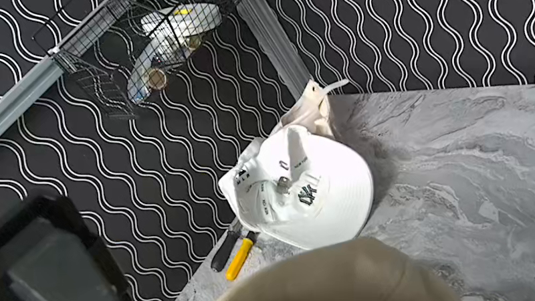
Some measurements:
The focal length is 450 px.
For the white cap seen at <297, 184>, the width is 23.8 centimetres.
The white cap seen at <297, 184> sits 76.3 centimetres from the camera.
